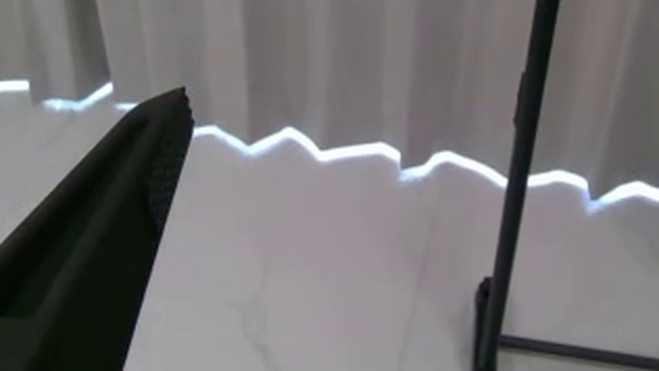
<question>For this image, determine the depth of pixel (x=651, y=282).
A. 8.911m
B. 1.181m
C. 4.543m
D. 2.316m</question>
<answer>B</answer>
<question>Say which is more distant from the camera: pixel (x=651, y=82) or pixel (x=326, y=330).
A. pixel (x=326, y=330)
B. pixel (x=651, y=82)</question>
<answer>B</answer>
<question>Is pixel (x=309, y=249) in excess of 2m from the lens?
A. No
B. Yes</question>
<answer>A</answer>
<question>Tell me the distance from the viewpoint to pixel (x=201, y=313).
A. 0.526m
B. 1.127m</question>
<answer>B</answer>
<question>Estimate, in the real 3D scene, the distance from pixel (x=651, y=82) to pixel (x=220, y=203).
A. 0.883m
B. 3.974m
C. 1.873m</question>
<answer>A</answer>
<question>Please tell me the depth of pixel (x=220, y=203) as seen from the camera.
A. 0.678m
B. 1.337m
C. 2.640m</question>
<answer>B</answer>
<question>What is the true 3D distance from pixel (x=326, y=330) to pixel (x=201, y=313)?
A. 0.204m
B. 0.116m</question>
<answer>A</answer>
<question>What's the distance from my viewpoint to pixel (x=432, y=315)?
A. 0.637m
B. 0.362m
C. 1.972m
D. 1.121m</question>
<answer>D</answer>
